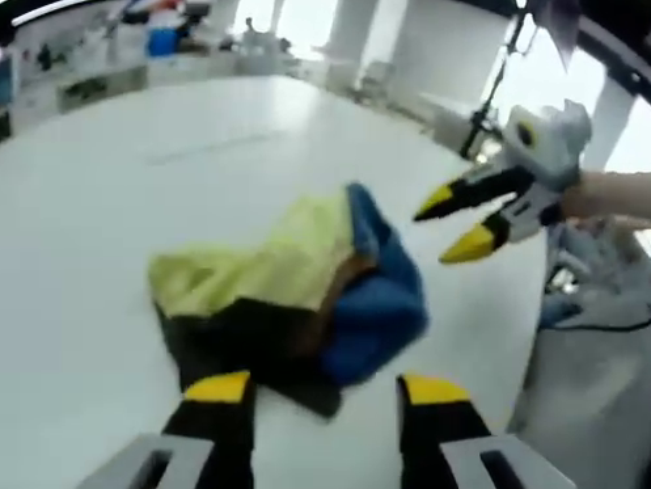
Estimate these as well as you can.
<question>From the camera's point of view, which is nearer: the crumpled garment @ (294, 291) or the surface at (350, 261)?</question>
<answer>The crumpled garment @ (294, 291).</answer>
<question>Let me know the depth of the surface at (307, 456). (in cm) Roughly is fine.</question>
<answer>Approx. 15 cm.</answer>
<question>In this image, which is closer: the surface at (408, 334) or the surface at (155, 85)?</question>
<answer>The surface at (408, 334).</answer>
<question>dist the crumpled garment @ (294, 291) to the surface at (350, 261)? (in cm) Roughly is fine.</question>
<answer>Approx. 8 cm.</answer>
